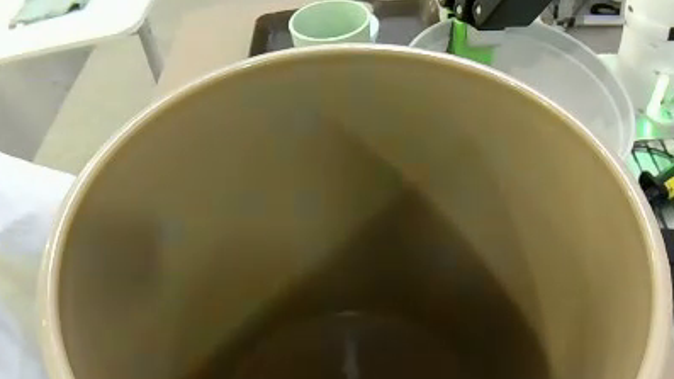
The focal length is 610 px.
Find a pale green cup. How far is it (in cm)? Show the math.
Pixel: (326, 21)
Opposite edges: (289, 25), (372, 18)
Size in the image = √((372 − 289)² + (25 − 18)²) = 83 px
Physical size ≈ 8.8 cm
Distance from the camera = focal length × physical size ÷ size in the image = 610 × 8.8 ÷ 83 = 64.7 cm
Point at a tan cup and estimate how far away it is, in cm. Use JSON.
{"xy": [345, 245], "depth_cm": 15.3}
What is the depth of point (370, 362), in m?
0.17
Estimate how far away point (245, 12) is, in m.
1.02
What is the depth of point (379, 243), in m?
0.15
